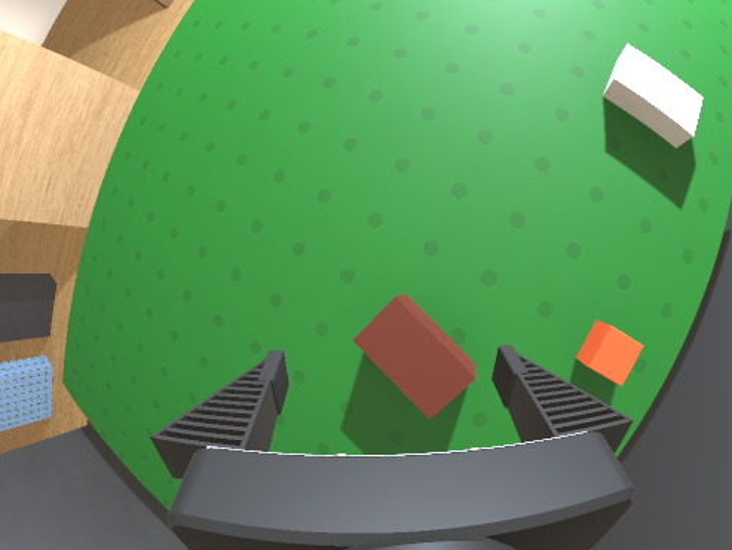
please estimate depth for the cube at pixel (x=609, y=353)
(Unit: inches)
The cube at pixel (x=609, y=353) sits about 7.4 inches away.
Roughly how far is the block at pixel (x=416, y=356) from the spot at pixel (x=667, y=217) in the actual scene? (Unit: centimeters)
About 22.3 centimeters, straight-line.
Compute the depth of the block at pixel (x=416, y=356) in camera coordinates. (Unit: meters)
About 0.215 meters from the camera.
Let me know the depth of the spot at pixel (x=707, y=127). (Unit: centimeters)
18.2 centimeters or so.
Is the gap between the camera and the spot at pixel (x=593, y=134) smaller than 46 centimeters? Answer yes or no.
yes
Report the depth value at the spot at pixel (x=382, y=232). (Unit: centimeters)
Depth: 26.3 centimeters.
